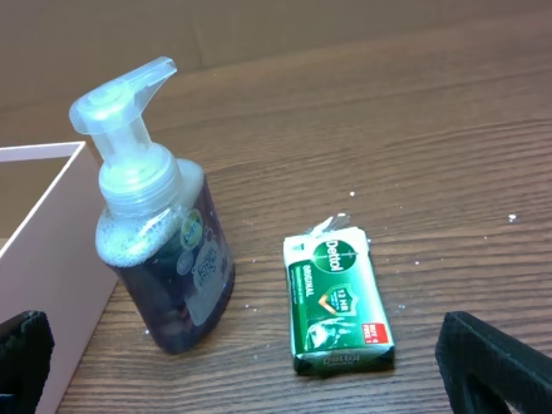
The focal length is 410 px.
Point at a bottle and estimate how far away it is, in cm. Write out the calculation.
Pixel: (162, 246)
Edge pixels: (98, 226), (208, 193)
Size in the image = √((208 − 98)² + (226 − 193)²) = 115 px
Actual size ≈ 6.4 cm
Depth = focal length × actual size / size in the image = 410 × 6.4 / 115 = 22.8 cm
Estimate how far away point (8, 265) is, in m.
0.217
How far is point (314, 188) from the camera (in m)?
0.357
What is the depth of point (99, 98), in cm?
19.0
